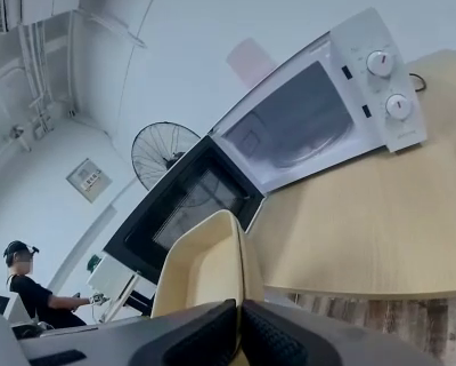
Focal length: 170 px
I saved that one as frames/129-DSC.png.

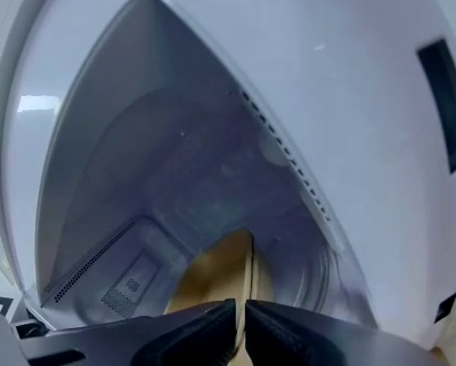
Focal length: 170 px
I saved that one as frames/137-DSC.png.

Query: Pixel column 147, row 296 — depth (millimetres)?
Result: 265 millimeters.
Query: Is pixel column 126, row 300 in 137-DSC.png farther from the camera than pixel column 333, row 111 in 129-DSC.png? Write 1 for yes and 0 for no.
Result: 0
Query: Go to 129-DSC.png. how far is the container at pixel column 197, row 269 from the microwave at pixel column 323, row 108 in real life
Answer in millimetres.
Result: 393 millimeters.
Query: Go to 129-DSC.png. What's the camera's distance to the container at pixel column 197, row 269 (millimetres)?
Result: 210 millimeters.
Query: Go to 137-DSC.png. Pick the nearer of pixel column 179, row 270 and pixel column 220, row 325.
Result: Pixel column 220, row 325.
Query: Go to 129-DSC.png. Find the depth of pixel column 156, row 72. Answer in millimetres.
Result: 1604 millimeters.
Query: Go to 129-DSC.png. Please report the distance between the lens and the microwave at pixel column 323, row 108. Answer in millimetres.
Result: 339 millimeters.
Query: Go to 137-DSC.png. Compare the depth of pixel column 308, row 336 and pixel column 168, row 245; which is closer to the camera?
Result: Pixel column 308, row 336.
